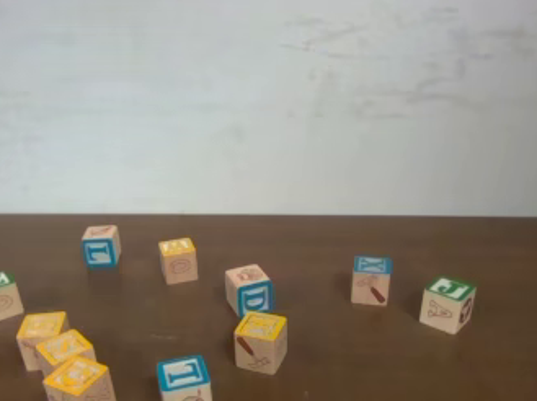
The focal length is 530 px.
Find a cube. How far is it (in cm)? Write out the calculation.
Pixel: (181, 372)
Opposite edges: (162, 395), (209, 387)
Size in the image = √((209 − 162)² + (395 − 387)²) = 48 px
Real size ≈ 2.9 cm
Distance from the camera = focal length × real size / size in the image = 530 × 2.9 / 48 = 32.0 cm
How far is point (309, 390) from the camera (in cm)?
36.3
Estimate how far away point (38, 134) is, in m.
0.621
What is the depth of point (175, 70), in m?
0.573
